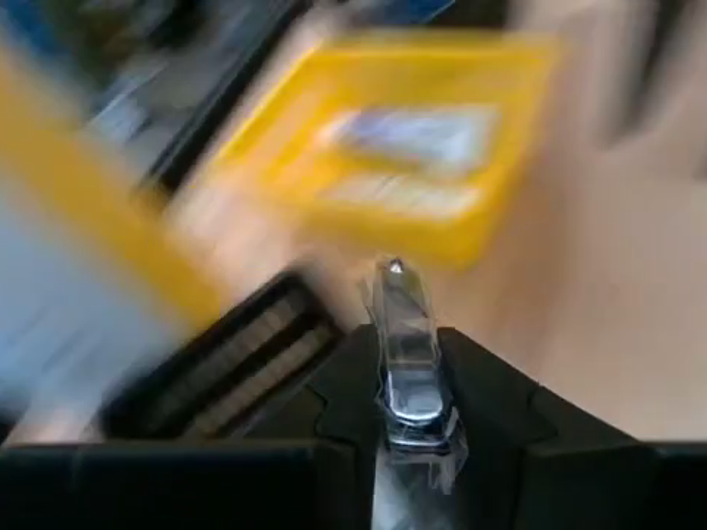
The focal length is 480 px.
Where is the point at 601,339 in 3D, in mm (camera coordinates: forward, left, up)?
(195, -103, -31)

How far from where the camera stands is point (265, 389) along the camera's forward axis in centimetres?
22.5

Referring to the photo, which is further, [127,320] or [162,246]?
[162,246]

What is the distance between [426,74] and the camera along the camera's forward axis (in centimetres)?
26.6

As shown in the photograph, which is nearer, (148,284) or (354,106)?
(148,284)

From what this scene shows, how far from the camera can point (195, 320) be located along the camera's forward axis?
0.753 ft

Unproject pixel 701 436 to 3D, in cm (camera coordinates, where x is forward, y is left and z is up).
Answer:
(16.4, -12.4, -6.1)

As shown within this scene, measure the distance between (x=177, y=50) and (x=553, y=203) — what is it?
2.630m

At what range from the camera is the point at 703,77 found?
25.4 centimetres

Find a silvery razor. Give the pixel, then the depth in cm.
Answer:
(405, 354), 9.3 cm

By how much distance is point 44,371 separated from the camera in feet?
0.588

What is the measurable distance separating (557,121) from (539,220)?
73 millimetres

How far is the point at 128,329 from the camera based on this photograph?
19.7 centimetres

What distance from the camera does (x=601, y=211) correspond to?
22.9cm

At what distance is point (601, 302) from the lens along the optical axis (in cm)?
20.4

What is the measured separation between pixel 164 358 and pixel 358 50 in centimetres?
20.1

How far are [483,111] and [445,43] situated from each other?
0.136 ft

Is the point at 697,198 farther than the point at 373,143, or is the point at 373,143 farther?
the point at 373,143
